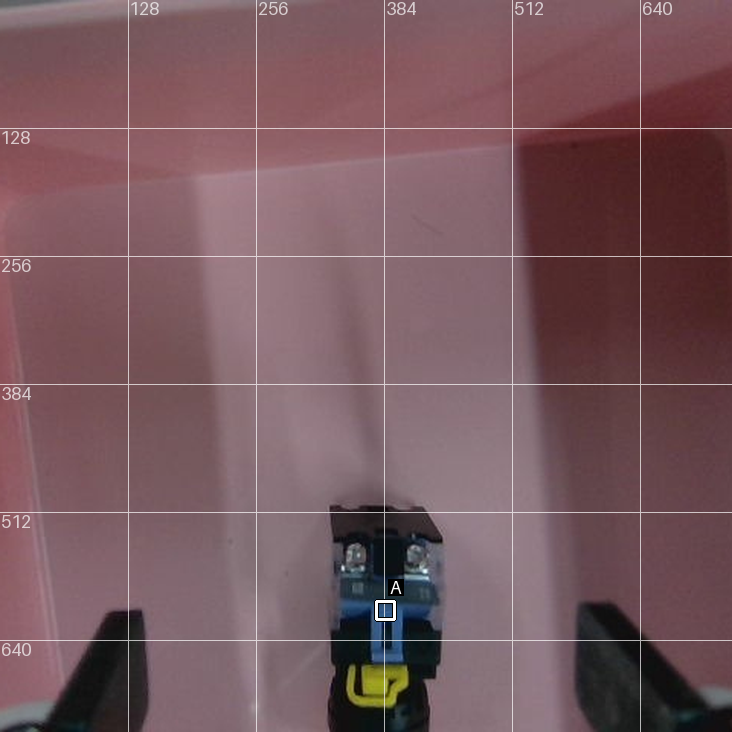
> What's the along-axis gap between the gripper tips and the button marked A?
Around 0.9 inches to go.
